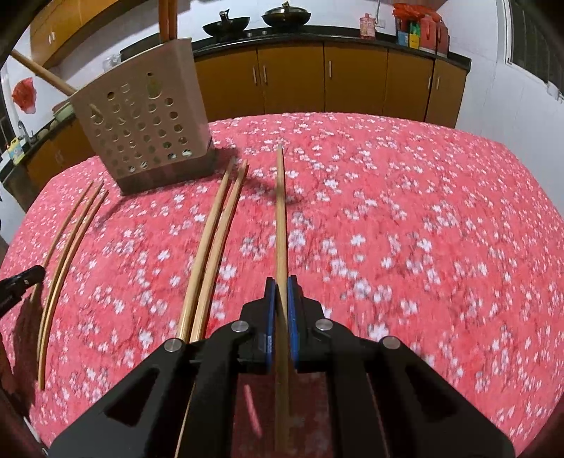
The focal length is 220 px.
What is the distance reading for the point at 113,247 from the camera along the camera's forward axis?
0.16 m

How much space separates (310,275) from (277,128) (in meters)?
0.22

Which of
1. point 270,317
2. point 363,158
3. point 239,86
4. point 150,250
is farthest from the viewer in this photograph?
point 239,86

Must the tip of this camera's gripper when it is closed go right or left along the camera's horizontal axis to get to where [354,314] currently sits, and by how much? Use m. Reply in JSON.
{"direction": "right", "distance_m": 0.042}

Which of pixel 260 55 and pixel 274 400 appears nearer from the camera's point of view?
pixel 274 400

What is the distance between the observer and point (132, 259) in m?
0.15

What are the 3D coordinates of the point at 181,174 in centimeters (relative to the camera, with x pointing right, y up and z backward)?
(-10.6, 5.8, -20.9)

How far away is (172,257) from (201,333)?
0.07 m

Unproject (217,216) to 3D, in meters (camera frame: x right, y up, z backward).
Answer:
(-0.052, 0.010, -0.172)

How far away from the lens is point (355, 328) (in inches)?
4.32

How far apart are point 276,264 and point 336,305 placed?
0.154ft

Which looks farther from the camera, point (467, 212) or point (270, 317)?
point (467, 212)

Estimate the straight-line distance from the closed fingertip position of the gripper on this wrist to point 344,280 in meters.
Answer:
0.04

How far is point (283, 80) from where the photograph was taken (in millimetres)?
1058

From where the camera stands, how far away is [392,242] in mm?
145

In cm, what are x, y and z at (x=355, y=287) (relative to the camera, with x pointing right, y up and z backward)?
(4.6, -3.6, -12.7)

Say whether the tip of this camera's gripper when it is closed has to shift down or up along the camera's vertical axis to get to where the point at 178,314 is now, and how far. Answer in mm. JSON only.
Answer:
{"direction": "down", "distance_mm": 19}

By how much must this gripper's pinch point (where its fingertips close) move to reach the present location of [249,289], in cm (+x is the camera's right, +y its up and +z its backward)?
(-2.1, -0.1, -0.2)

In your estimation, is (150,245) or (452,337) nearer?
(452,337)

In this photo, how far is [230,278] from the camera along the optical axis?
137 mm

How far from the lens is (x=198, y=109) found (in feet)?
0.58

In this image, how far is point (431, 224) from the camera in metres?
0.15

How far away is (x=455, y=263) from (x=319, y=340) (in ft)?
0.44

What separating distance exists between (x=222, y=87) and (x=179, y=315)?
132.0 centimetres

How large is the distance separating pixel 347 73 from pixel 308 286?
1368 millimetres

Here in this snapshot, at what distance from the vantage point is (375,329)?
0.11 m

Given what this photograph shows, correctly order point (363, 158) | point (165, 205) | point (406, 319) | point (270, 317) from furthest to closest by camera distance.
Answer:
point (363, 158) → point (165, 205) → point (406, 319) → point (270, 317)
